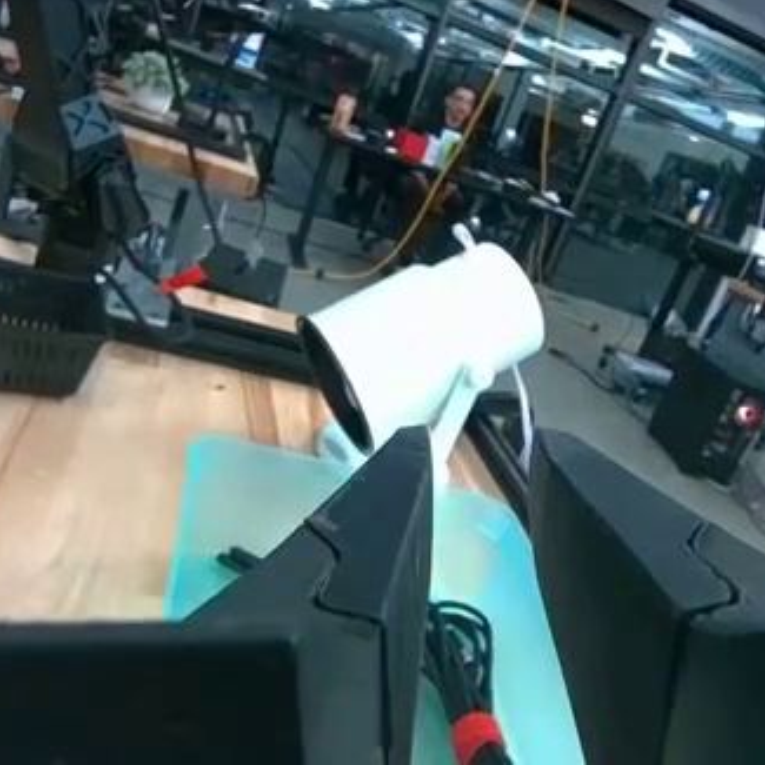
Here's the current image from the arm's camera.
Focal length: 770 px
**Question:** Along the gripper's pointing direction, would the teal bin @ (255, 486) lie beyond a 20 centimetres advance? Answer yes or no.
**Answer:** yes

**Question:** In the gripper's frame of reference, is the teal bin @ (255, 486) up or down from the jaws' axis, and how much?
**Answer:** 16.6 centimetres down

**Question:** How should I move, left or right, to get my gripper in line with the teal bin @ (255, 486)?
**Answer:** left

